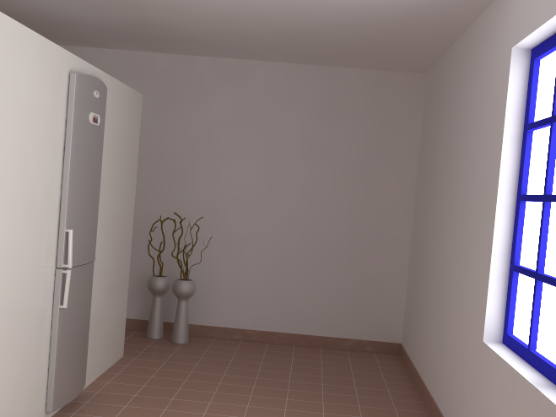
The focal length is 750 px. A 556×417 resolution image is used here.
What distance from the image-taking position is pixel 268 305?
6.71 m

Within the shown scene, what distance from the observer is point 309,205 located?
21.9 feet

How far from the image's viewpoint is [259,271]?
6704 millimetres

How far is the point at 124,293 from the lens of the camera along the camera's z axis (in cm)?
561

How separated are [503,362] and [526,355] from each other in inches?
4.1

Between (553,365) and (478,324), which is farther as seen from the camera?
(478,324)

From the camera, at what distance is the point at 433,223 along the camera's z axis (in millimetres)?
5494

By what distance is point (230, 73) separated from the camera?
669 centimetres

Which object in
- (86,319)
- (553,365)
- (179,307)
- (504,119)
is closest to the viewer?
(553,365)

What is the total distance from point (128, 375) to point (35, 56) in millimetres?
2484

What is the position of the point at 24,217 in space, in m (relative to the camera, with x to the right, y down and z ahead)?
(-1.20, 0.04, 3.55)

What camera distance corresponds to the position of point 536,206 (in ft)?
11.9

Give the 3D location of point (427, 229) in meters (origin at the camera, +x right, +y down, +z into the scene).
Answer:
(1.15, 0.16, 5.75)

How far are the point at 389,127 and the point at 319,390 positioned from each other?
8.37 ft

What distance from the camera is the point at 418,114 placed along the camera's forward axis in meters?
6.61

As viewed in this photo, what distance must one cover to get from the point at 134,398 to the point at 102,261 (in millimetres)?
923

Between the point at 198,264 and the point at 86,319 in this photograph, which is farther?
the point at 198,264

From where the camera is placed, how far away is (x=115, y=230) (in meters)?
5.20

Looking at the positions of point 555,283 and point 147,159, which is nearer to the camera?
point 555,283

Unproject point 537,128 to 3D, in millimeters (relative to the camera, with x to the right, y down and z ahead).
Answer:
(1197, -368, 3456)

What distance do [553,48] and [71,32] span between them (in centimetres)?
410

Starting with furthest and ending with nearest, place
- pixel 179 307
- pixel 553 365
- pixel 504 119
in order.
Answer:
pixel 179 307
pixel 504 119
pixel 553 365

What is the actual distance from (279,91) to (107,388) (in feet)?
10.1
